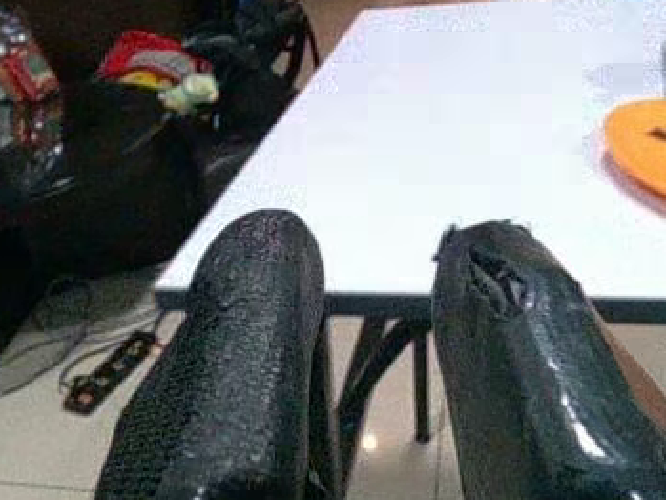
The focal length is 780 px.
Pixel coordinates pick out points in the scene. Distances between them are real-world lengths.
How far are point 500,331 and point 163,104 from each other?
4.963 ft

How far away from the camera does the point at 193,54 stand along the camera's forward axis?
1515mm

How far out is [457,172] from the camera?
0.504m

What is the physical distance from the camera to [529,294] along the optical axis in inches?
2.86

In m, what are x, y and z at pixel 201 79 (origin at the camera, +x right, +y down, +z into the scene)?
(-0.254, -0.328, 1.475)

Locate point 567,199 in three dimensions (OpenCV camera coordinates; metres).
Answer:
(0.135, -0.029, 0.451)

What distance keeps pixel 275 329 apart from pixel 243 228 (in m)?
0.022

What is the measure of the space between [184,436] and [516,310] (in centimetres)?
3.1

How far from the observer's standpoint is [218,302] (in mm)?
73

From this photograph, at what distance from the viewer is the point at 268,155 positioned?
1.910 feet

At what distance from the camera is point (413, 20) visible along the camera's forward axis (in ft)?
2.911

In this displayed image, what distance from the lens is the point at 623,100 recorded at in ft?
1.891

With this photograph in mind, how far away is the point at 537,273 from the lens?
75 mm

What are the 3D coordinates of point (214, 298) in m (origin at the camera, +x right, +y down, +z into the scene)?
(-0.011, 0.005, 0.074)

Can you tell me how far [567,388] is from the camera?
2.50 inches
